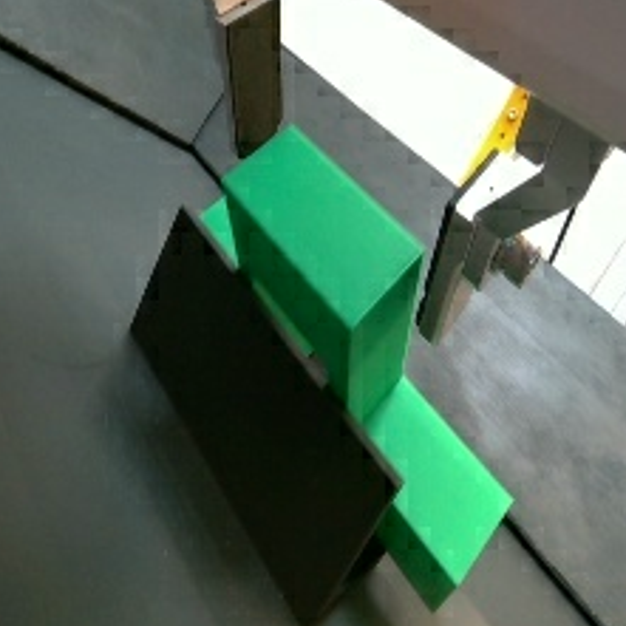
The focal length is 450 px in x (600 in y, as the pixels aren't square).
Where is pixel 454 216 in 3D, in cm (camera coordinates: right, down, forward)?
(3.3, -1.7, 10.3)

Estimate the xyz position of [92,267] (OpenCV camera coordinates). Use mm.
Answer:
(-105, -16, 209)

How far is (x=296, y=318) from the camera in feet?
0.48

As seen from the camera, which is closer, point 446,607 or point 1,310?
point 1,310

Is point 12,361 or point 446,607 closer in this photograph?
point 12,361

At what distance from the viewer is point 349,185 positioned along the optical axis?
0.458 ft

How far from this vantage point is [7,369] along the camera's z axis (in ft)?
0.45

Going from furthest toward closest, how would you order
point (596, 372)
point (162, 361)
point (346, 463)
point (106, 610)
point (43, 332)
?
point (596, 372), point (162, 361), point (43, 332), point (346, 463), point (106, 610)

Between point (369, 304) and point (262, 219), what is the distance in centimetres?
4.0

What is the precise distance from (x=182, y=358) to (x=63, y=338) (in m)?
0.04

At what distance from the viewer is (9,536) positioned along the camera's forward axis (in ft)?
0.34

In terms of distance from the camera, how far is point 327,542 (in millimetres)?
140

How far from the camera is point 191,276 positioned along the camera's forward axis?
0.18 m

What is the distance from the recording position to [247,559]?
14.7 centimetres

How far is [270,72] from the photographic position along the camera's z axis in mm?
147

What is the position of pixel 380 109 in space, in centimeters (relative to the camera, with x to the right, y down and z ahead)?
(15.1, -34.0, 98.0)

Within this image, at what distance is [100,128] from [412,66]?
0.72 meters

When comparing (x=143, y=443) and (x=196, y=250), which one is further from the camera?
(x=196, y=250)

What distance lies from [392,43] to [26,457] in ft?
3.09

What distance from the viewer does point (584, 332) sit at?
1.305ft

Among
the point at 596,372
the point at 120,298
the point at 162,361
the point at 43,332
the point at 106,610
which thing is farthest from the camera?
the point at 596,372

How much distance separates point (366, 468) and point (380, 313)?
0.119 ft

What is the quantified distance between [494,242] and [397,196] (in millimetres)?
387
